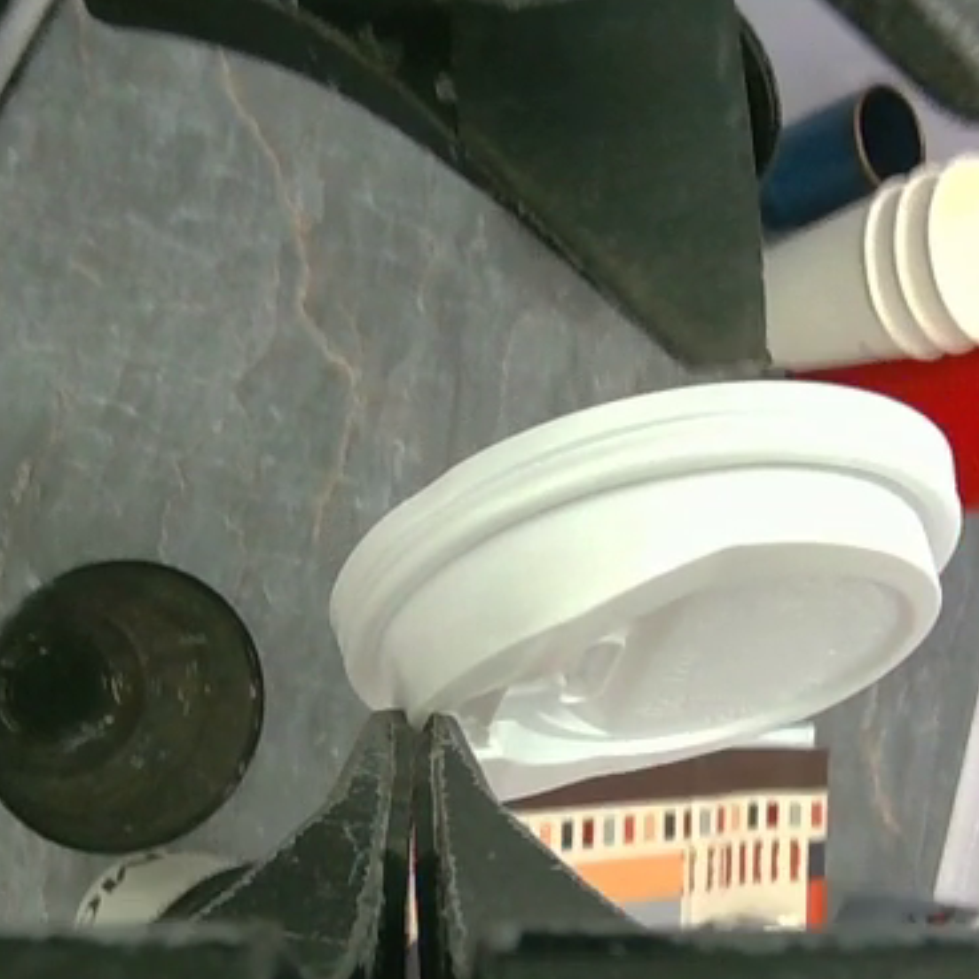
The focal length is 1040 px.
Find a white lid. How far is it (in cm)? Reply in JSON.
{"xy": [655, 578], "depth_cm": 12.0}
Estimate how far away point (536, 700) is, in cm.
14.7
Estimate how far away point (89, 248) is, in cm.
40.3
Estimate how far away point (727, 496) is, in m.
0.121
